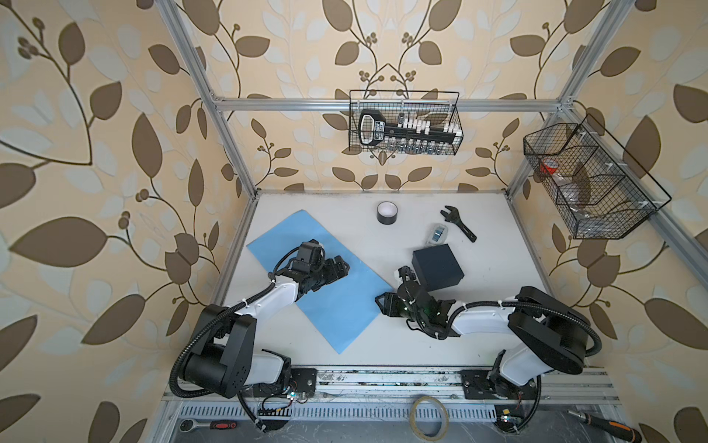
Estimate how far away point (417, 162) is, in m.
1.14
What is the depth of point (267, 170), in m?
1.18
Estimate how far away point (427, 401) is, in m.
0.73
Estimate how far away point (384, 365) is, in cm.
78.6
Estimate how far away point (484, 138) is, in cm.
104.8
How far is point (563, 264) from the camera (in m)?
0.95
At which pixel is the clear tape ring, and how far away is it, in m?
(442, 408), 0.680 m
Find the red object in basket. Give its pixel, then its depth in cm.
(549, 166), 89.7 cm
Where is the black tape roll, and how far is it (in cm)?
(387, 211), 114.5 cm
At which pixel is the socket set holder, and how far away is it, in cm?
(409, 136), 85.8 cm
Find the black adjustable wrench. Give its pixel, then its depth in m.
(453, 216), 1.127 m
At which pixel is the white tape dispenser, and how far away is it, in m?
(437, 235), 1.021 m
